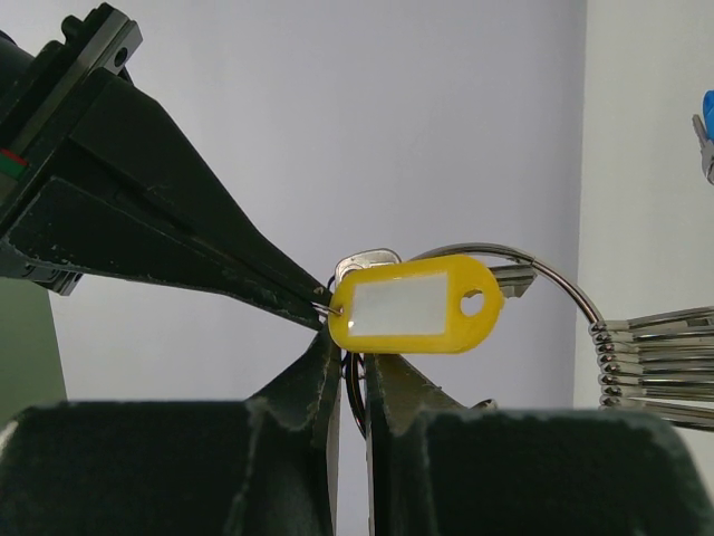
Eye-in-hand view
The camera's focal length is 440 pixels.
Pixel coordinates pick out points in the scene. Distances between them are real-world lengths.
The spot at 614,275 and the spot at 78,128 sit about forty-nine centimetres from each other.
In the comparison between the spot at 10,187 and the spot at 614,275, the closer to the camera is the spot at 10,187.
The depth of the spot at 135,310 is seventy-four centimetres.
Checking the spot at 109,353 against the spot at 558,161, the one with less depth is the spot at 558,161.
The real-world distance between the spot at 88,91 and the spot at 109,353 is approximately seventy-eight centimetres.
